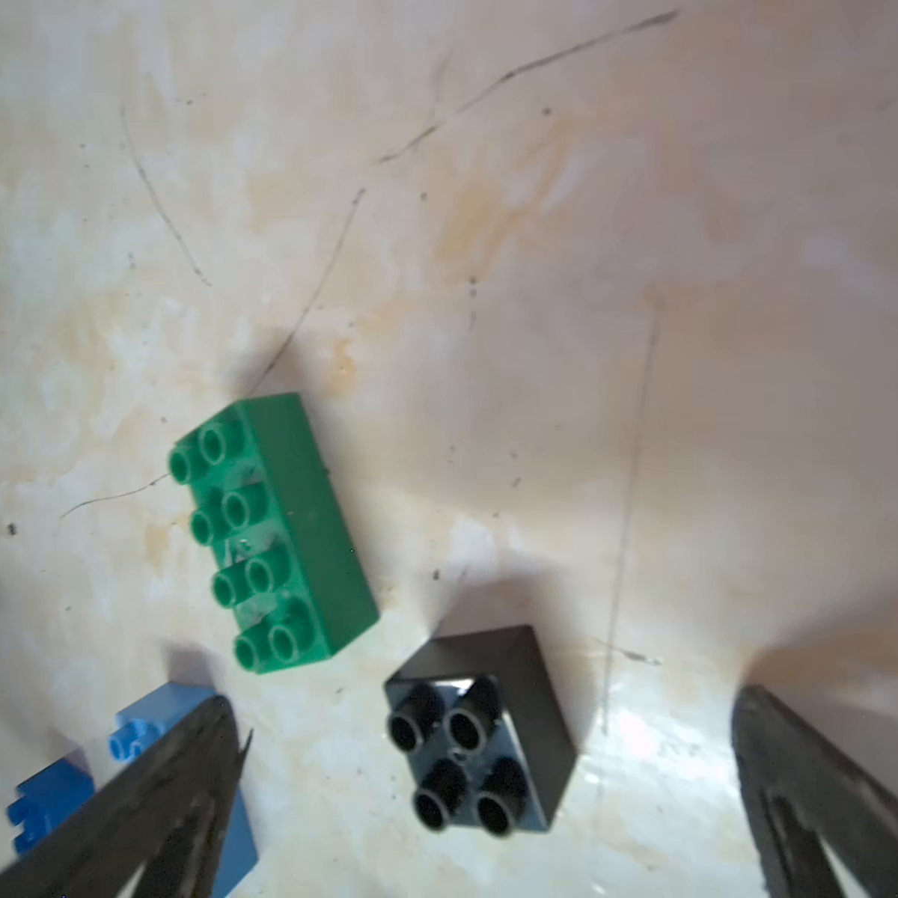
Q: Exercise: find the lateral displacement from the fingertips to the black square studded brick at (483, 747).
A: left 1 millimeter
